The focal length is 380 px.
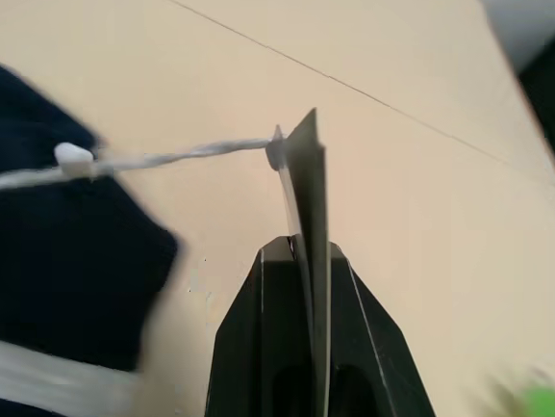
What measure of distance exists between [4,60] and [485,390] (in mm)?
317

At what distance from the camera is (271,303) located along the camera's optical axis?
0.223 feet

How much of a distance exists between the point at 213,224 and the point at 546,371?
0.219 meters

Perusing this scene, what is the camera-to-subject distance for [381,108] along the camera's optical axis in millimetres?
339

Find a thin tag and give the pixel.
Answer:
(304, 190)

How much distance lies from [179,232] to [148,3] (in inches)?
7.89

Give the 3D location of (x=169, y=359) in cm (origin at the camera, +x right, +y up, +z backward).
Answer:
(-4.3, -6.1, -14.9)

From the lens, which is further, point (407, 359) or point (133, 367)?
point (133, 367)

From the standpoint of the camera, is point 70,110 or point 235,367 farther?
point 70,110

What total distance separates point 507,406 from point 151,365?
0.187 metres

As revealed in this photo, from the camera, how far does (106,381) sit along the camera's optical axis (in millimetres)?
132

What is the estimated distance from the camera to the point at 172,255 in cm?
17.2

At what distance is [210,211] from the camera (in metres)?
0.191

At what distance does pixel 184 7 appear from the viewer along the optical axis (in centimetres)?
29.8

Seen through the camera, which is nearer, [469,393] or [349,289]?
[349,289]

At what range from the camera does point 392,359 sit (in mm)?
63

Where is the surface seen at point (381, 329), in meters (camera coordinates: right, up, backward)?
(0.018, -0.021, -0.066)

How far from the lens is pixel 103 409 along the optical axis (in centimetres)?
12.7
